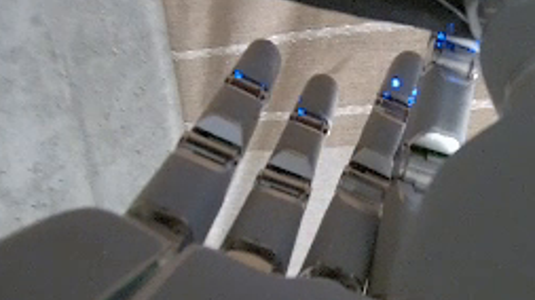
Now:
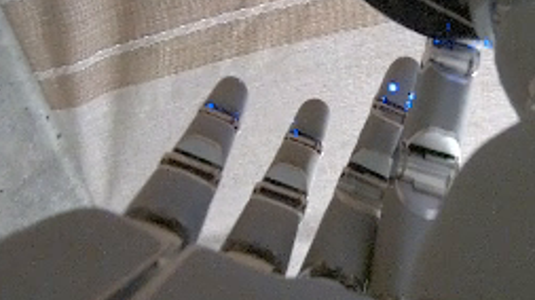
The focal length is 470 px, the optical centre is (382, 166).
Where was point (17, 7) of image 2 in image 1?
[187, 65]
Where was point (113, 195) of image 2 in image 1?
hidden
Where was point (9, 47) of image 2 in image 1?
[169, 96]
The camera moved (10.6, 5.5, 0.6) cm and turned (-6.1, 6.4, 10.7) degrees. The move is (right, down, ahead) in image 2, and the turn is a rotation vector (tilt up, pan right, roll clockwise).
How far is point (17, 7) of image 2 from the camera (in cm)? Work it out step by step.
Same point in image 1: (187, 65)
Lens distortion: small, but non-square pixels can throw off triangulation
Depth by eye ≈ 66.6 cm
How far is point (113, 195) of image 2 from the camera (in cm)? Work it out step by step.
Same point in image 1: hidden, so can't triangulate
Depth by eye ≈ 81.0 cm
